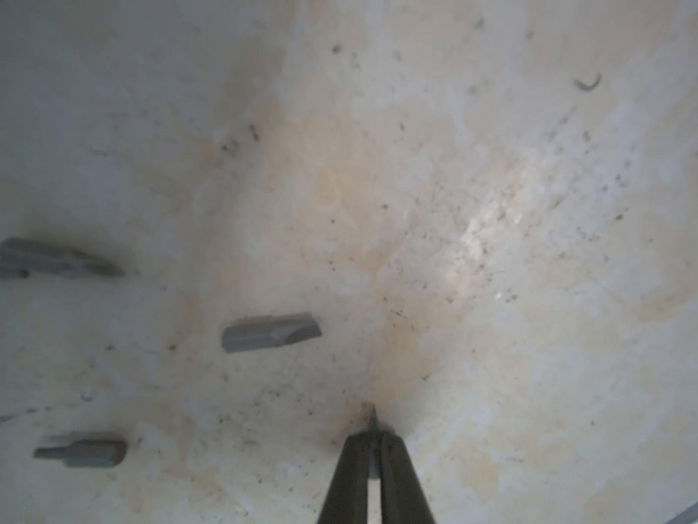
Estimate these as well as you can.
Operator: is the surface at column 433, row 500 nearer to camera compared to the surface at column 645, row 190
Robot: nope
Operator: What's the camera depth reading for the surface at column 124, row 450? Reply in plain English.
Robot: Depth: 88 millimetres.
Operator: What depth does the camera see the surface at column 563, row 440 at? Reply in plain English.
Robot: Its depth is about 89 millimetres.
Operator: How far does the camera sit from the surface at column 80, row 320? Reply in plain English.
Robot: Its depth is about 74 millimetres.
Operator: Tell me how far into the scene the surface at column 567, row 243 sits, measured from the camera. Reply in plain English.
Robot: 67 millimetres or so.
Operator: Estimate depth: the surface at column 605, row 277. Reply in plain English.
Robot: Estimated at 70 millimetres.
